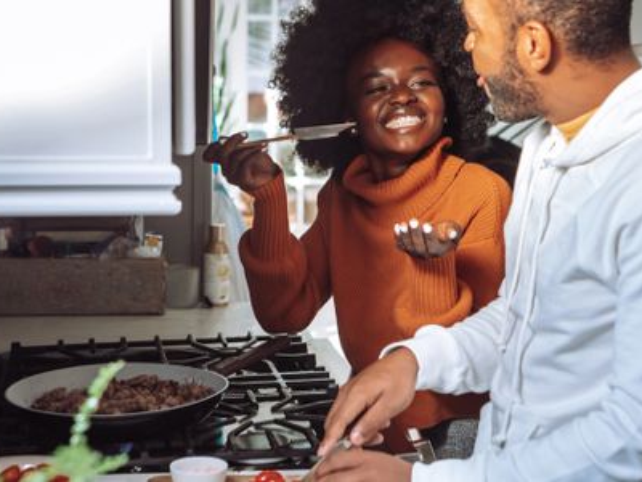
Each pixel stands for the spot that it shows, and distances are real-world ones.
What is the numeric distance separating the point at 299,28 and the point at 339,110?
217 millimetres

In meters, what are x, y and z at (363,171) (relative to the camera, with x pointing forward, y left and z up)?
(2.53, -0.09, 0.15)

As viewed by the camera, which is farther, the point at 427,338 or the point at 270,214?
the point at 270,214

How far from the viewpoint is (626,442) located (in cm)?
125

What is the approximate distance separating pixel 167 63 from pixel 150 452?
798 millimetres

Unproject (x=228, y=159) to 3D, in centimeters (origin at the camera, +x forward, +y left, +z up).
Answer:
(243, 19, 16)

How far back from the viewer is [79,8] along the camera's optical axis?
135 centimetres

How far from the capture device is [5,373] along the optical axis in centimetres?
240

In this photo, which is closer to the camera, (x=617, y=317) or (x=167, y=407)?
(x=617, y=317)

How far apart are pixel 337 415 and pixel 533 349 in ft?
0.92

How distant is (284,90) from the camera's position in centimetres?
271

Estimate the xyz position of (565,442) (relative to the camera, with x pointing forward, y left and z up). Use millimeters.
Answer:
(1311, -267, -220)

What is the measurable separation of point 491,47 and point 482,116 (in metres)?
0.98

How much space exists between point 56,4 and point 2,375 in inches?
48.4

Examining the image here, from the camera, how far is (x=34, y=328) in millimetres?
2958

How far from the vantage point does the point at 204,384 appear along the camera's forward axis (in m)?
2.14

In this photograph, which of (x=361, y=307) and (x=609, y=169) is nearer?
(x=609, y=169)

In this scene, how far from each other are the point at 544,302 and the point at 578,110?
0.81 ft

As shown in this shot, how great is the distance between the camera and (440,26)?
246cm

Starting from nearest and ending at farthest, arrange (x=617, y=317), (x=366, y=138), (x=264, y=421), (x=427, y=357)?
(x=617, y=317) → (x=427, y=357) → (x=264, y=421) → (x=366, y=138)

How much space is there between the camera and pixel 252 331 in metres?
2.90

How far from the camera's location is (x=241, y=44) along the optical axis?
6.79 metres

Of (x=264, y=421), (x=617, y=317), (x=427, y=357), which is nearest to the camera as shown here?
(x=617, y=317)
